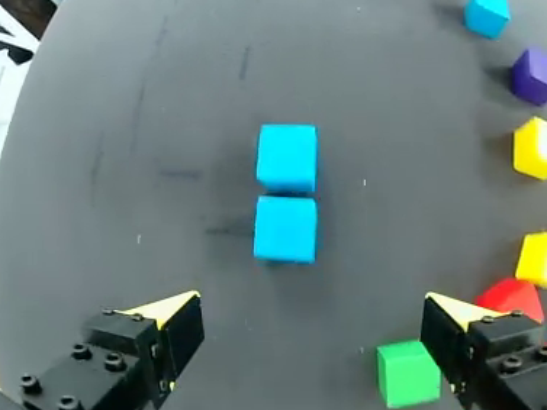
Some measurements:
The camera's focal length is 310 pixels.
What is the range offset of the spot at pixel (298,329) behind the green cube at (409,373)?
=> The spot at pixel (298,329) is 0.041 m farther back.
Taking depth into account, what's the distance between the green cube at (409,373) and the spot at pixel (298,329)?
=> approx 0.071 m
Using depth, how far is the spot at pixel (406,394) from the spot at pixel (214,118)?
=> 0.211 m or so.
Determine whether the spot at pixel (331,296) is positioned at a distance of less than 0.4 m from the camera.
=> yes
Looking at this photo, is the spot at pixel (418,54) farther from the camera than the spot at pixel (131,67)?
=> no
